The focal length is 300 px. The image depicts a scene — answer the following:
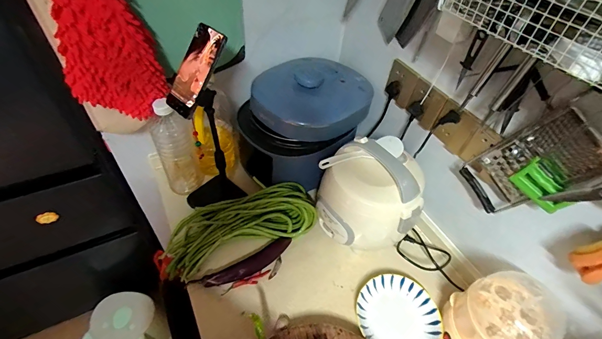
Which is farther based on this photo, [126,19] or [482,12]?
[126,19]

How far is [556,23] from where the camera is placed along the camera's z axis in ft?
1.03

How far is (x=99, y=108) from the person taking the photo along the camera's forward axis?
606 millimetres

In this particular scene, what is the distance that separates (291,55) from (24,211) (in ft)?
2.81

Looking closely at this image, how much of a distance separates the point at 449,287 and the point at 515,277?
173 mm

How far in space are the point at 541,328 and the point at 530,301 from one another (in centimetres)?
4.0

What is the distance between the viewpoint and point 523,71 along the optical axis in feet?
1.53

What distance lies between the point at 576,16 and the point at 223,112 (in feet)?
2.30

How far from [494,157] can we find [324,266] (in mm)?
422

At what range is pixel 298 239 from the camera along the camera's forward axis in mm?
755

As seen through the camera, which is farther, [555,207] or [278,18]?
[278,18]

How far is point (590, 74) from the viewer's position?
309 mm

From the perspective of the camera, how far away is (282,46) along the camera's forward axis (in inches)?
32.29

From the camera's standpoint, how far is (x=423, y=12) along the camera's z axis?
0.61 meters

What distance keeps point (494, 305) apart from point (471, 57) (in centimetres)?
44.6

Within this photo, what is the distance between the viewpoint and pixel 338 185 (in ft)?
2.26

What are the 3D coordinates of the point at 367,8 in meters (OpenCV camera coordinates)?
(0.160, -0.388, 0.737)

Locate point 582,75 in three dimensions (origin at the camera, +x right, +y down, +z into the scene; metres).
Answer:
(0.289, -0.096, 0.313)

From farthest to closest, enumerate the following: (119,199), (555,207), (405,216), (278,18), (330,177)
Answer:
1. (119,199)
2. (278,18)
3. (330,177)
4. (405,216)
5. (555,207)

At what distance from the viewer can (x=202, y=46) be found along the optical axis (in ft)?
1.79

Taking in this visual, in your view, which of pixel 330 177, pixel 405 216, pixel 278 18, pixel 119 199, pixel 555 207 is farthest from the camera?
pixel 119 199

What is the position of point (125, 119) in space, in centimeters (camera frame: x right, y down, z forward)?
(-38.1, -10.8, 66.0)

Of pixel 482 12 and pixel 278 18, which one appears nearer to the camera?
pixel 482 12
